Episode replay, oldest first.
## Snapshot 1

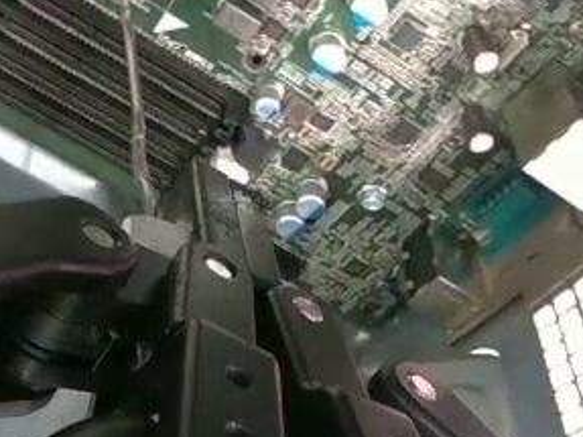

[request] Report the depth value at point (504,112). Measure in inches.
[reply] 8.4 inches
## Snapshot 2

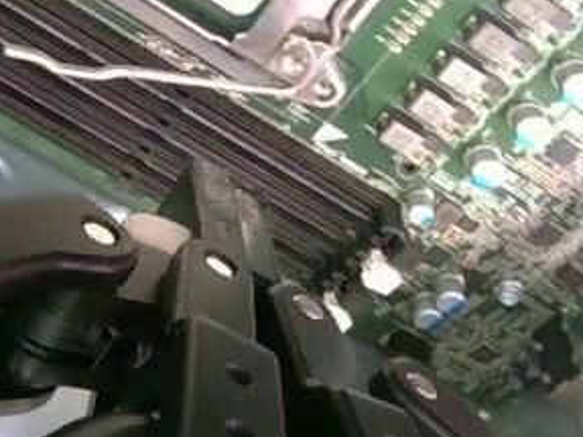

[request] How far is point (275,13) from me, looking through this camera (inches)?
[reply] 7.5 inches
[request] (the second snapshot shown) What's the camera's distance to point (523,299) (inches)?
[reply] 9.9 inches
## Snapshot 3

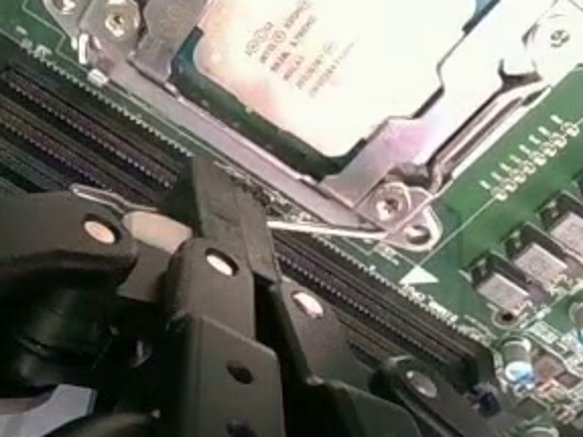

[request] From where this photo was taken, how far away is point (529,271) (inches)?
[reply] 7.4 inches
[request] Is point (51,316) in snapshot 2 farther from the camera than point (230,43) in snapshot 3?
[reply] No
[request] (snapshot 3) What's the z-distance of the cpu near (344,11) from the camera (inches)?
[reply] 6.2 inches
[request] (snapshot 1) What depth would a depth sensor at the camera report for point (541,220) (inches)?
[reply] 8.8 inches
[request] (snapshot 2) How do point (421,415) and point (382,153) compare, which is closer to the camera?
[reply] Point (421,415)
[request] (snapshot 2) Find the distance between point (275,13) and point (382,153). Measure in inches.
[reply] 2.0 inches
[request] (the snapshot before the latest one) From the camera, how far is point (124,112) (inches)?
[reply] 8.4 inches
